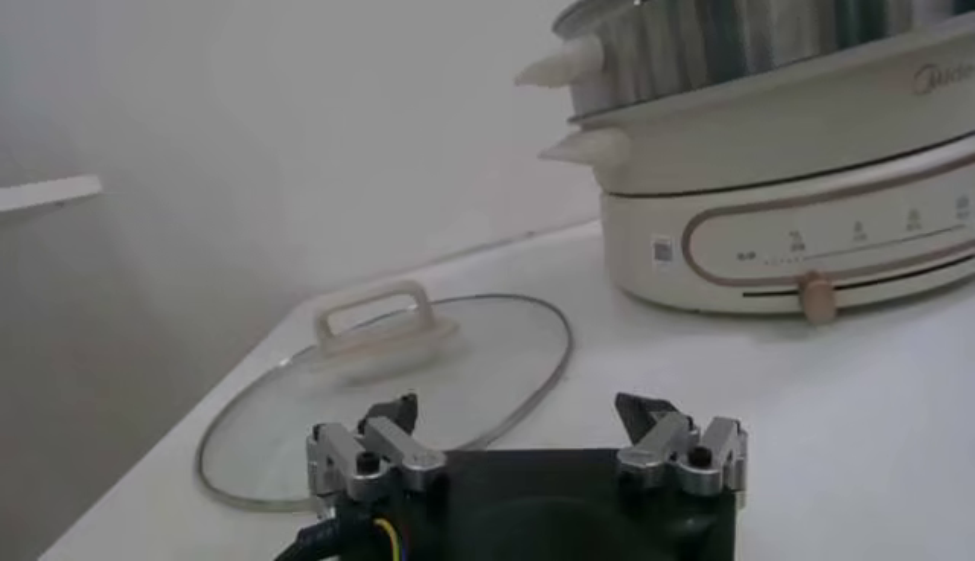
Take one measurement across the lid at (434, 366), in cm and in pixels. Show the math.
Physical size: about 29.2 cm
Opposite edges: (198, 450), (566, 320)
Size in pixels = sqrt((566 - 198)^2 + (450 - 320)^2) = 390 px
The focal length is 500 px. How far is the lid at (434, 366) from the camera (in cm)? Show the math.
Depth = focal length * physical size / size in pixels = 500 * 29.2 / 390 = 37.4 cm
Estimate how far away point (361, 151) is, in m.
0.688
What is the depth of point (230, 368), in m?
0.780
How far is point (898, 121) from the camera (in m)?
0.256
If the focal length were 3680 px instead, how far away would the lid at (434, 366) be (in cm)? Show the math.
Depth = focal length * physical size / size in pixels = 3680 * 29.2 / 390 = 275.5 cm
